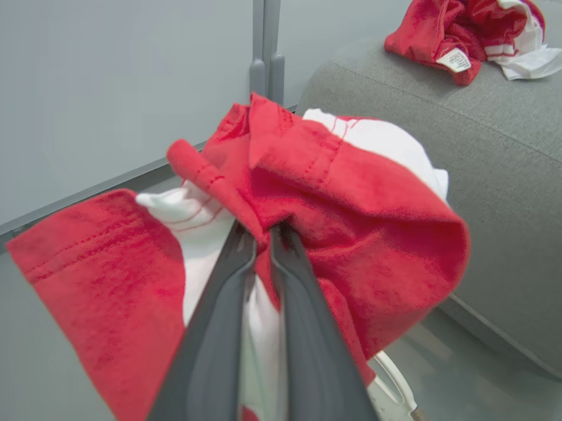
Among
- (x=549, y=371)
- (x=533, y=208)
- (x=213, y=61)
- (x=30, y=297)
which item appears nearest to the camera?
(x=533, y=208)

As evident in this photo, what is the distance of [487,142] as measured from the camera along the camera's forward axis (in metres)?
0.341

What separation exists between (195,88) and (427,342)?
0.670 meters

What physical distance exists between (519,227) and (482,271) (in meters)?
0.075

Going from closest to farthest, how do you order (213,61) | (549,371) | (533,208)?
(533,208) → (549,371) → (213,61)

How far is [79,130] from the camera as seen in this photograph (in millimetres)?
493

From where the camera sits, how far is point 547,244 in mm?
321

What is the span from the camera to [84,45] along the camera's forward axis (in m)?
0.432

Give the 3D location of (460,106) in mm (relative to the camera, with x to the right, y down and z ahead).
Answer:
(217, -127, 363)

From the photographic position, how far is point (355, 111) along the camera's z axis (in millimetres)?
429

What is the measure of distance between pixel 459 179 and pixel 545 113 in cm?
11.3

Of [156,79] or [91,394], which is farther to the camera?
[156,79]

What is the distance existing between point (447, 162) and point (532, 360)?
29.2cm

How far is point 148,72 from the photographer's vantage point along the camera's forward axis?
52.5 cm

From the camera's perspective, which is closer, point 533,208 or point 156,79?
point 533,208

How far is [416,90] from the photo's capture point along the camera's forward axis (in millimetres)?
389

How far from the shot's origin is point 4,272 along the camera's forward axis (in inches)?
19.44

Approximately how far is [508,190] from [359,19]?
74.5 centimetres

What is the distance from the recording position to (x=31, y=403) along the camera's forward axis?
1.186 feet

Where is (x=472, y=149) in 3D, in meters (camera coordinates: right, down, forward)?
(0.222, -0.070, 0.347)

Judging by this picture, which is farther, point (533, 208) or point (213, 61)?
point (213, 61)

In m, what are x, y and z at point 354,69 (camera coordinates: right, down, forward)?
(0.109, -0.210, 0.438)

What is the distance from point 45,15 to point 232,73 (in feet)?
1.189
